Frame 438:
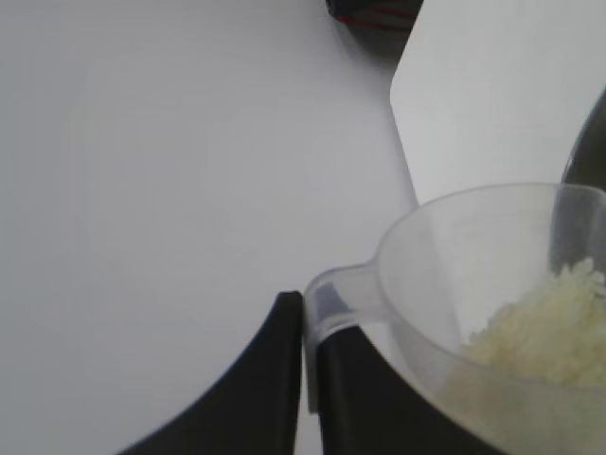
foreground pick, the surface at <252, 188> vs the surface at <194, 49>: The surface at <252, 188>
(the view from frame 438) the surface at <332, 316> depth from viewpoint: 0.104m
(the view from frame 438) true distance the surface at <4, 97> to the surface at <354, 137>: 0.498m
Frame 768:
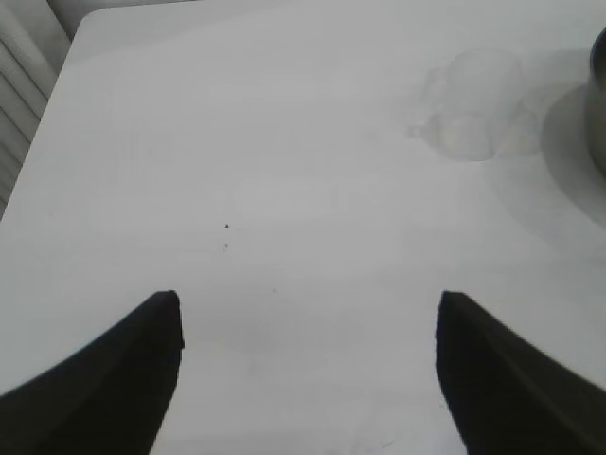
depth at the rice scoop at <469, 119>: 0.476m
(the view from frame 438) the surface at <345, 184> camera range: 0.729m
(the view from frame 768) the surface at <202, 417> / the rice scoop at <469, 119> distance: 0.354m
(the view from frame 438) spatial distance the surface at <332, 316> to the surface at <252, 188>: 0.589m
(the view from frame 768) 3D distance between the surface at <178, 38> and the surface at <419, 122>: 0.298m
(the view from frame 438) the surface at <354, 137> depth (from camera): 0.784m
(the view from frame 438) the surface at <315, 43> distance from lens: 0.882m
